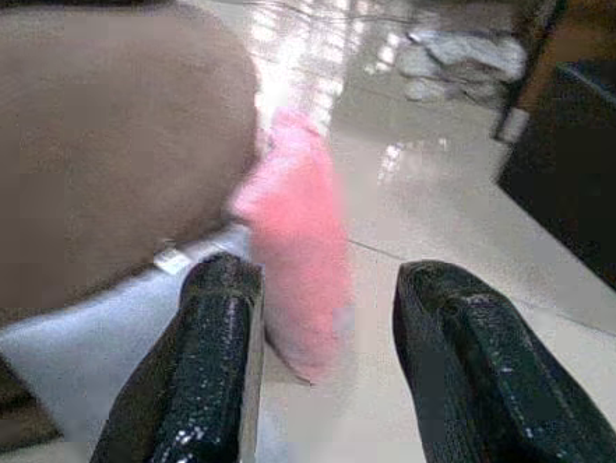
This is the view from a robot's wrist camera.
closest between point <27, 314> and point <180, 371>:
point <180, 371>
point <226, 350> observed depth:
7 cm
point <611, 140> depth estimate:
102 cm
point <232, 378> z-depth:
6 cm
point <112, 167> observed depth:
62 cm
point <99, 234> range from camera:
58 cm
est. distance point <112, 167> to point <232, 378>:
60 cm
